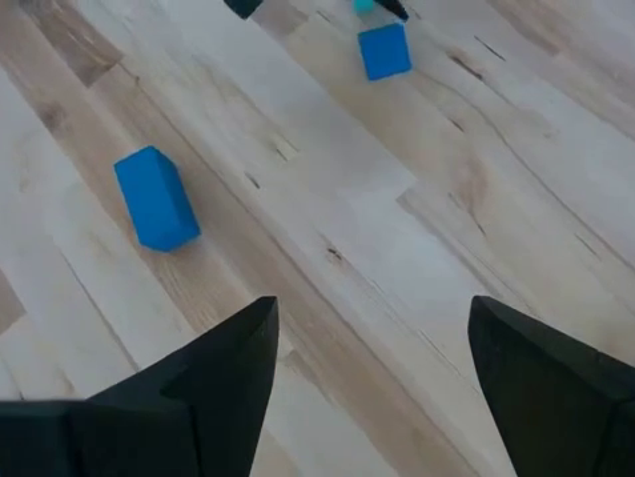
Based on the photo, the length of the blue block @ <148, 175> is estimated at 6.7 centimeters.
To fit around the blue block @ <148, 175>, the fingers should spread 3.6 centimeters.
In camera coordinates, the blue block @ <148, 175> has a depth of 27.7 centimeters.
